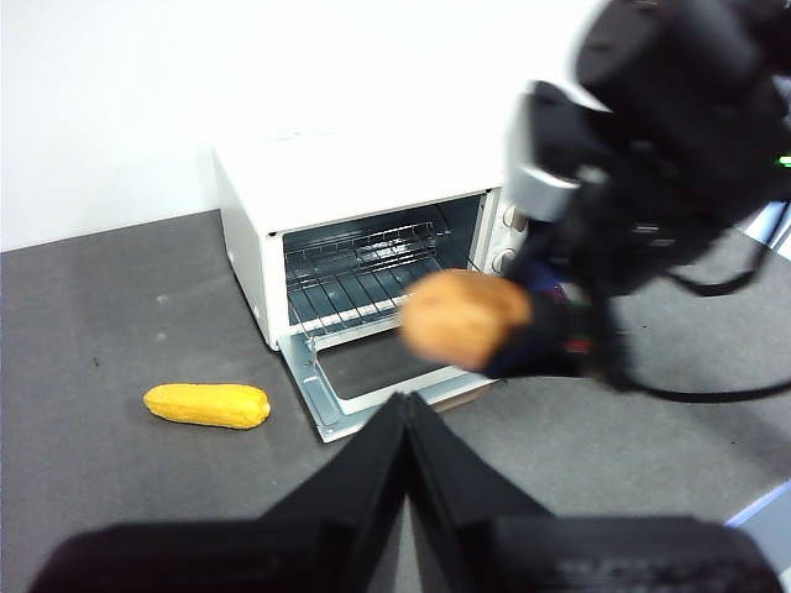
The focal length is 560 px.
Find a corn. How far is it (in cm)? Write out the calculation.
Location: (231, 407)
Endpoints: (146, 406), (268, 406)
Apparent size = 268 - 146 = 122 px
True size ≈ 13.0 cm
Depth = focal length * true size / apparent size = 560 * 13.0 / 122 = 59.7 cm
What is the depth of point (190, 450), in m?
0.591
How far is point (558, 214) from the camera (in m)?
0.325
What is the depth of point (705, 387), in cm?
71.5
